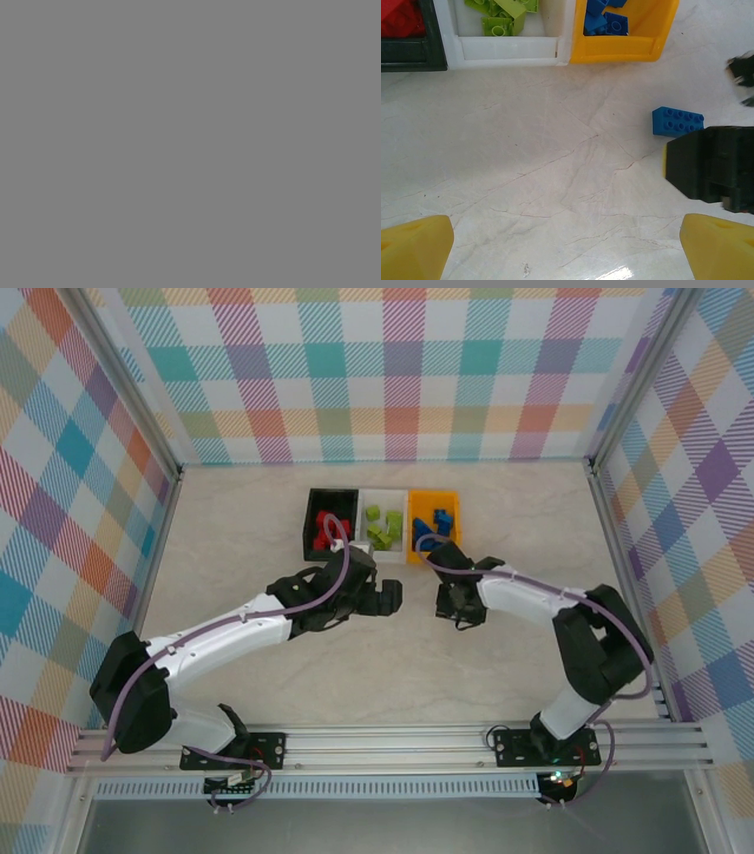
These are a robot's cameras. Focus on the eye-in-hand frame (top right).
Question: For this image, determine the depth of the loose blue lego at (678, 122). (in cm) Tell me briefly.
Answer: Roughly 28.4 centimeters from the viewpoint.

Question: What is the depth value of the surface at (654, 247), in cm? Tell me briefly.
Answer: Around 25.8 centimeters.

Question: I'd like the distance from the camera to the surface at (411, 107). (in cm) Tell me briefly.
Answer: Around 22.1 centimeters.

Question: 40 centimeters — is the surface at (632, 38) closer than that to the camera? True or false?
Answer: true

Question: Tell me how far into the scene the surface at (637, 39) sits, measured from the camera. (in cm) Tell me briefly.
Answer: Looks like 25.9 centimeters.

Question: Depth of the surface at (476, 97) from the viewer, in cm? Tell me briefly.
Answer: Depth: 24.1 centimeters.

